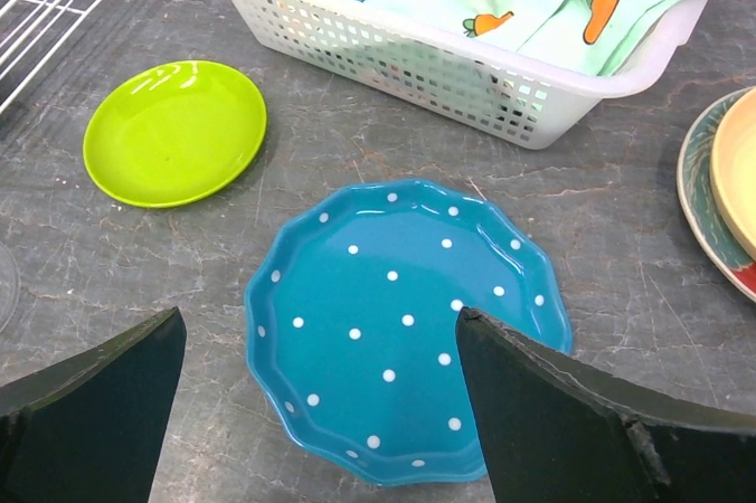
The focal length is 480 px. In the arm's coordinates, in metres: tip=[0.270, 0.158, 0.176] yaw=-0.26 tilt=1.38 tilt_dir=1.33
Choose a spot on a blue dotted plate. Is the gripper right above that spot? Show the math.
Blue dotted plate: pixel (404, 250)
Going straight down, the gripper lands at: (343, 415)
Error right in the image ≈ 0.043 m
Error up in the image ≈ 0.108 m
Image right, in the arm's axes = (cos(yaw), sin(yaw)) = (cos(-0.26), sin(-0.26)) = (0.966, -0.257)
Image up, in the arm's axes = (-sin(yaw), cos(yaw)) = (0.257, 0.966)
Move = error right × image right + error up × image up = 0.043 × (0.966, -0.257) + 0.108 × (0.257, 0.966) = (0.069, 0.093) m
Goal = tip + move = (0.270, 0.158) + (0.069, 0.093) = (0.339, 0.251) m
Distance to move = √(0.069² + 0.093²) = 0.116 m
Lined up (within 0.02 m)? 0.116 ≥ 0.02, so no
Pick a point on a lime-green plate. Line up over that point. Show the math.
Lime-green plate: pixel (177, 127)
Going straight down, the gripper lands at: (343, 415)
Error right in the image ≈ -0.136 m
Error up in the image ≈ 0.235 m
Image right, in the arm's axes = (cos(yaw), sin(yaw)) = (cos(-0.26), sin(-0.26)) = (0.966, -0.257)
Image up, in the arm's axes = (-sin(yaw), cos(yaw)) = (0.257, 0.966)
Move = error right × image right + error up × image up = -0.136 × (0.966, -0.257) + 0.235 × (0.257, 0.966) = (-0.071, 0.262) m
Goal = tip + move = (0.270, 0.158) + (-0.071, 0.262) = (0.199, 0.420) m
Distance to move = √((-0.071)² + 0.262²) = 0.271 m
Lined up to begin with (within 0.02 m)? 0.271 ≥ 0.02, so no
